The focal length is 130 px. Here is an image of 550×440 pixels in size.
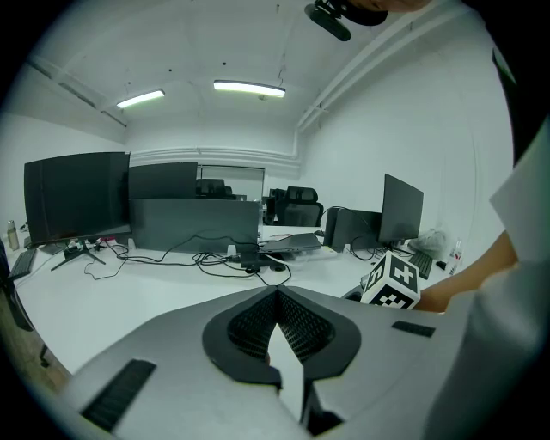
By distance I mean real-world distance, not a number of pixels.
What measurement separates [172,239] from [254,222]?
1.297 feet

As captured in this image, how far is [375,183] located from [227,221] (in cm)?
175.8

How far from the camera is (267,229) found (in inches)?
44.00

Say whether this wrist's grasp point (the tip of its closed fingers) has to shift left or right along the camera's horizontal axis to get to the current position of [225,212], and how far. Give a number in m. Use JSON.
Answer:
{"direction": "left", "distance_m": 0.215}

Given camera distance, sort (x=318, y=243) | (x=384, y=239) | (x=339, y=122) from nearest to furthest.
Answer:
(x=318, y=243)
(x=384, y=239)
(x=339, y=122)

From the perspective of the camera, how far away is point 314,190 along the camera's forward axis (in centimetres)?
134.3

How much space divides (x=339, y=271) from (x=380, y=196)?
1375 mm

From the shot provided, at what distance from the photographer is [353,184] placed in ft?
5.675

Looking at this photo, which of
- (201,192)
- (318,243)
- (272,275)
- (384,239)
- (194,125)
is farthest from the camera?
(194,125)

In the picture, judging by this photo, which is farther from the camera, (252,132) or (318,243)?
(252,132)

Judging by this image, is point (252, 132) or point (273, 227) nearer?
point (273, 227)

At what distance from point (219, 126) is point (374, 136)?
344.1 cm

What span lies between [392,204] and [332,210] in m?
0.358

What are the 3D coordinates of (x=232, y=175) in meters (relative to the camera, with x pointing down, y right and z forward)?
(-1.277, -1.188, 3.458)

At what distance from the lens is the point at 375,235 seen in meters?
0.725

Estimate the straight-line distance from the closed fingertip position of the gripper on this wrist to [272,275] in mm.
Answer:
385

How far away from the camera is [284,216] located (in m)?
1.330

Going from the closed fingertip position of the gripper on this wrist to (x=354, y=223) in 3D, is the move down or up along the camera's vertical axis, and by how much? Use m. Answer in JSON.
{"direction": "up", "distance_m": 0.042}

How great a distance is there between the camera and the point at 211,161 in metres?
3.219

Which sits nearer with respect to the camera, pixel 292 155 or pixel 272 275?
pixel 272 275

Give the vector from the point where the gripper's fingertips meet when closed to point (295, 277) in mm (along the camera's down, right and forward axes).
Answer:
(158, 69, 350)

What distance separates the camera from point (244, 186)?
3.585 meters

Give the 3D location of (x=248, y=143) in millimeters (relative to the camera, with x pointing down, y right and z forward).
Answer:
(-2037, -680, 3102)

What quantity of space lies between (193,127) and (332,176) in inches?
143.84

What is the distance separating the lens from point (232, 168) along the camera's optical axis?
11.195ft

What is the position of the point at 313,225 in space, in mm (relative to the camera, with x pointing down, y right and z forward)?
(53, 433, 1420)

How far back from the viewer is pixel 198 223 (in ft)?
1.692
